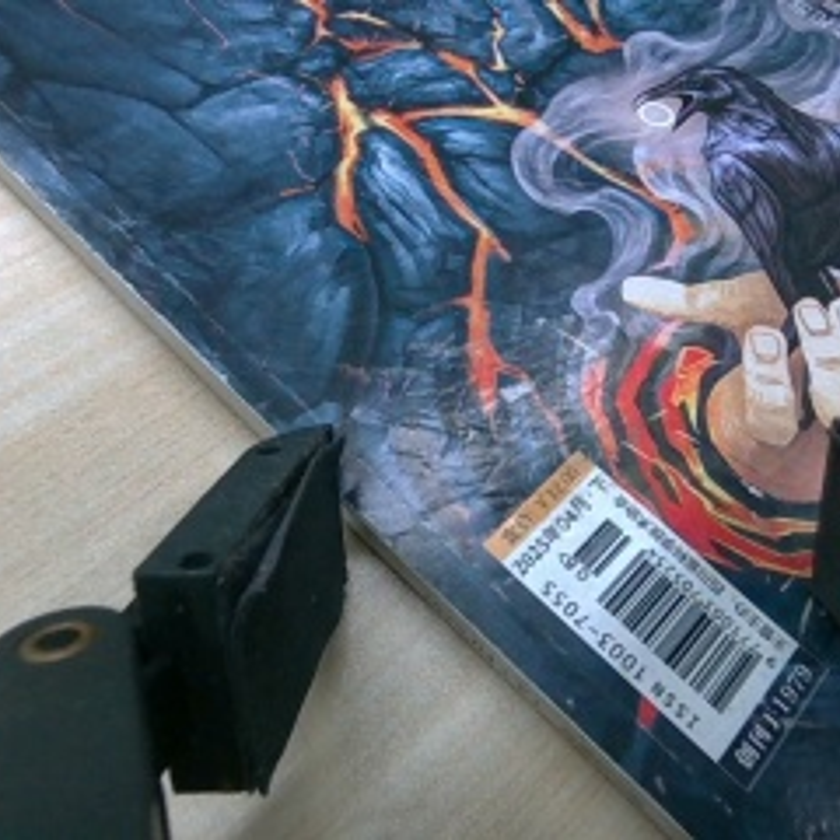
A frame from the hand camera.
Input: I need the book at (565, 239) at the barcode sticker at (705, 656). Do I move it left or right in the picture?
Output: right
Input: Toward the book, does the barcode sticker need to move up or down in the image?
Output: up
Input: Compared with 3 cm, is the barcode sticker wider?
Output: nope
